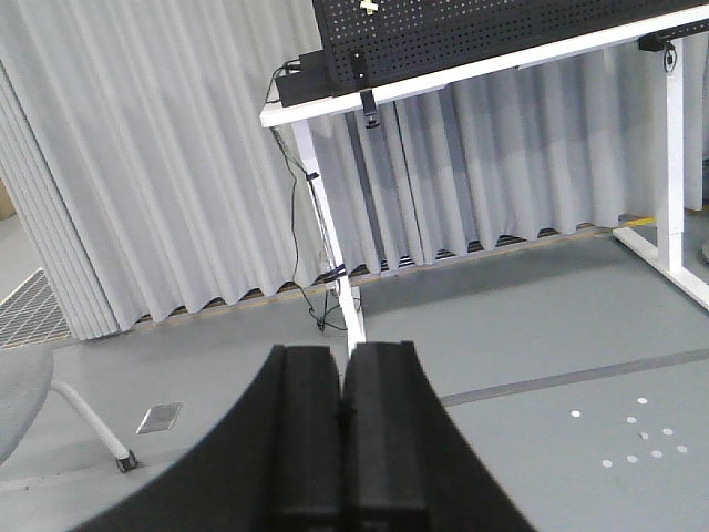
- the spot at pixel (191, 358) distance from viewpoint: 1.98 m.
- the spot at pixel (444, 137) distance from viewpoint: 2.00 m.
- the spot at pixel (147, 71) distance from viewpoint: 1.91 m.
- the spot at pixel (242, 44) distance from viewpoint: 1.92 m.
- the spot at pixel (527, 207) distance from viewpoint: 2.10 m.
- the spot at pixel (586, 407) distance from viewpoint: 1.35 m.
